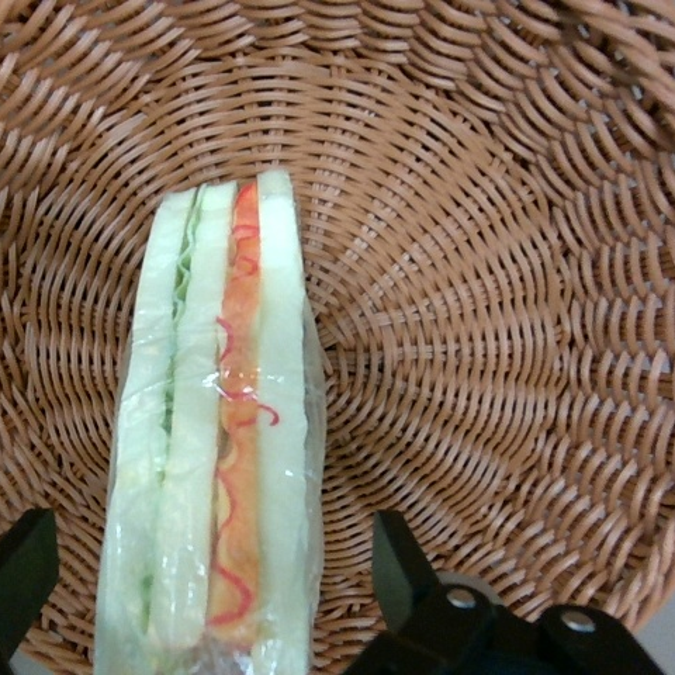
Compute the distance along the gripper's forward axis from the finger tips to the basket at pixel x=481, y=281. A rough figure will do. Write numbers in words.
five centimetres
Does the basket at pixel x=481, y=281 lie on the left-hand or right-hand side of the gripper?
right
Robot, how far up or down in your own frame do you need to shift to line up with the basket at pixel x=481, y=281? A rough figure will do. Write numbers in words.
seven centimetres up
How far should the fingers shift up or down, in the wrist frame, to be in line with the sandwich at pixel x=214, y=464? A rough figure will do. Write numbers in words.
three centimetres up
